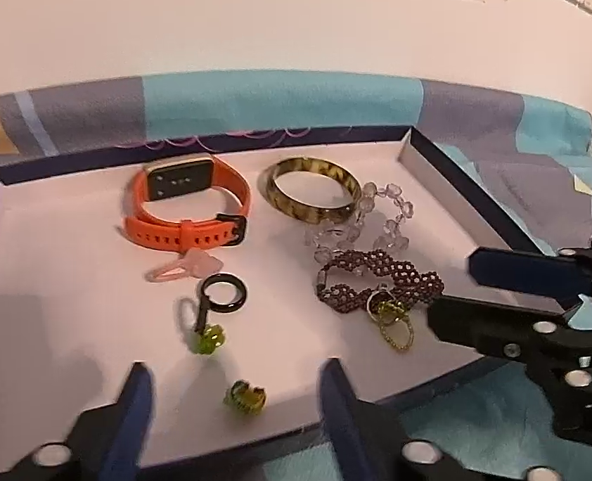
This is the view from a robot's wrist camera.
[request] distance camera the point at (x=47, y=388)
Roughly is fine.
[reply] Somewhere near 15cm.
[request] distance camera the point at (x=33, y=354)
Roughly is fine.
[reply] Somewhere near 16cm.
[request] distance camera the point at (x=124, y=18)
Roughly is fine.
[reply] Somewhere near 26cm.
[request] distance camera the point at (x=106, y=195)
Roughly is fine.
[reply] Somewhere near 24cm.
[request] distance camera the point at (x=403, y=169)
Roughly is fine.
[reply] Somewhere near 33cm.
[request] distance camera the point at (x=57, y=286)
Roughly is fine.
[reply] Somewhere near 19cm.
